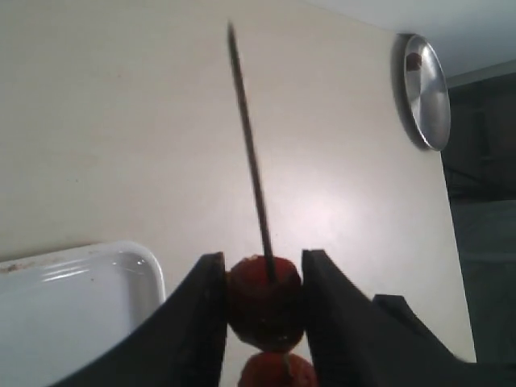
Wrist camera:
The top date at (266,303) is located 13mm from the end effector's fingertips.
